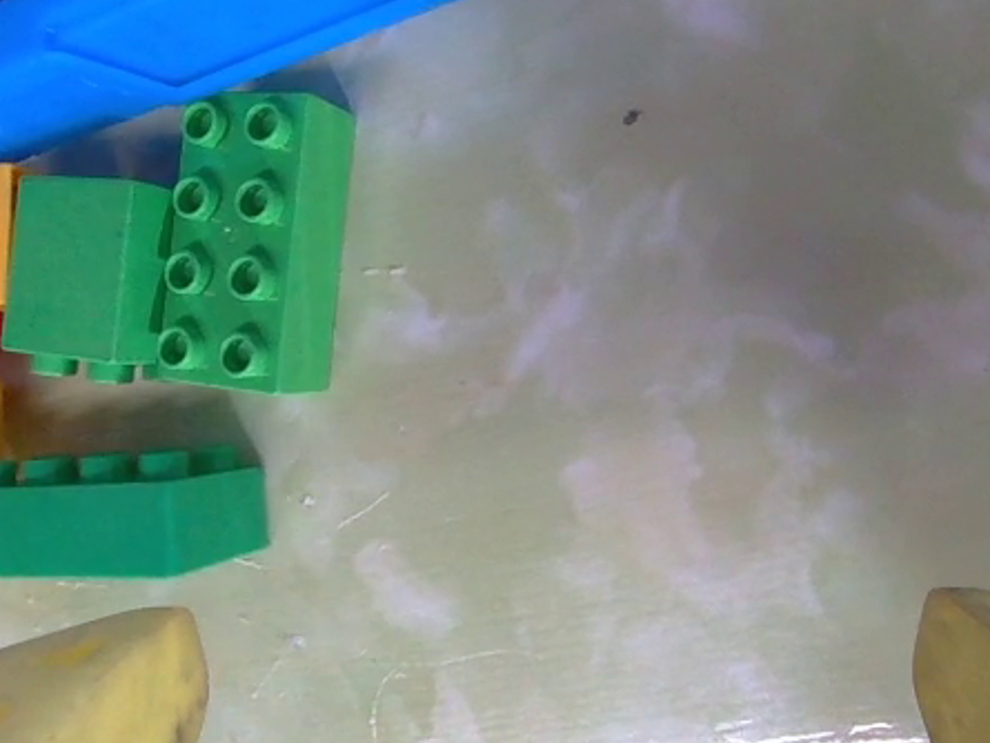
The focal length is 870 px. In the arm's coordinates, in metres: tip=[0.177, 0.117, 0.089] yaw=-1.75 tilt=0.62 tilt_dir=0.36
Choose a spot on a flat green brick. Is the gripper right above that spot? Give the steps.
Flat green brick: at (250, 245)
Going straight down, the gripper lands at: (698, 520)
Offset right in the picture ≈ -0.088 m
Offset up in the picture ≈ 0.057 m
Picture right, in the arm's axes = (cos(yaw), sin(yaw)) = (cos(-1.75), sin(-1.75)) = (-0.178, -0.984)
Picture up, in the arm's axes = (-sin(yaw), cos(yaw)) = (0.984, -0.178)
Move = offset right × picture right + offset up × picture up = -0.088 × (-0.178, -0.984) + 0.057 × (0.984, -0.178) = (0.072, 0.076) m
Goal = tip + move = (0.177, 0.117) + (0.072, 0.076) = (0.249, 0.193) m
Length of the move = √(0.072² + 0.076²) = 0.105 m
Lined up (within 0.02 m)? 0.105 ≥ 0.02, so no
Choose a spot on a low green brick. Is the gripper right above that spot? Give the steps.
Low green brick: at (103, 512)
Going straight down, the gripper lands at: (698, 520)
Offset right in the picture ≈ -0.114 m
Offset up in the picture ≈ 0.003 m
Picture right, in the arm's axes = (cos(yaw), sin(yaw)) = (cos(-1.75), sin(-1.75)) = (-0.178, -0.984)
Picture up, in the arm's axes = (-sin(yaw), cos(yaw)) = (0.984, -0.178)
Move = offset right × picture right + offset up × picture up = -0.114 × (-0.178, -0.984) + 0.003 × (0.984, -0.178) = (0.023, 0.112) m
Goal = tip + move = (0.177, 0.117) + (0.023, 0.112) = (0.200, 0.229) m
Length of the move = √(0.023² + 0.112²) = 0.114 m
Lined up (within 0.02 m)? 0.114 ≥ 0.02, so no
